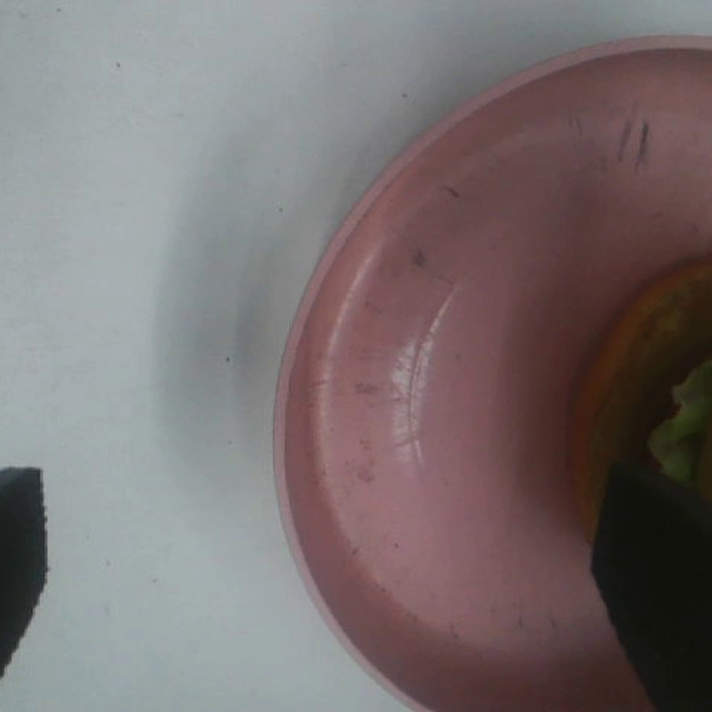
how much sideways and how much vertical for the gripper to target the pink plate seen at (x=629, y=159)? Correction is 8.6 cm to the right and 4.2 cm up.
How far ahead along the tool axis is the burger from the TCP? It's 5.5 cm.
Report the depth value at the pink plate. 20.3 cm or so.
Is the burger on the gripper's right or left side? Right for the burger.
